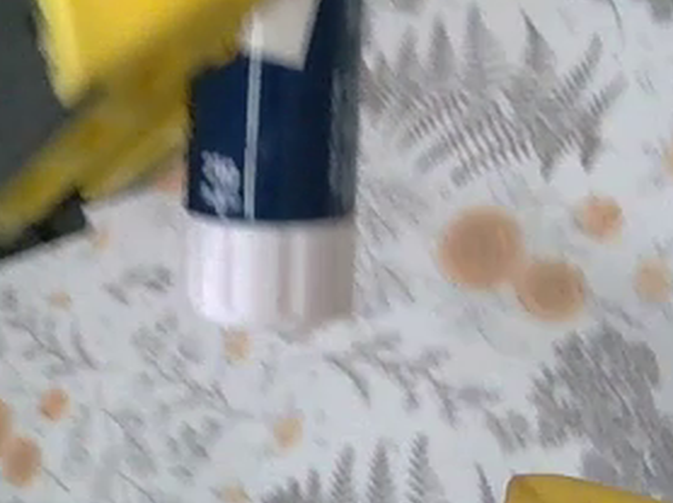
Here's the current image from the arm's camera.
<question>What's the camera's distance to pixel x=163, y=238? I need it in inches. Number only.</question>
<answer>22.4</answer>
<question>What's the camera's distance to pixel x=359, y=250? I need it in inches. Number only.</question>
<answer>19.7</answer>
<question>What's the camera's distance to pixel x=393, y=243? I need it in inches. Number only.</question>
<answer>19.3</answer>
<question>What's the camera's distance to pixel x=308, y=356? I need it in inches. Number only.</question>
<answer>19.4</answer>
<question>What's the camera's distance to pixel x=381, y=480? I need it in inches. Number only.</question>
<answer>17.8</answer>
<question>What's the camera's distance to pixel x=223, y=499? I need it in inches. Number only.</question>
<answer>19.2</answer>
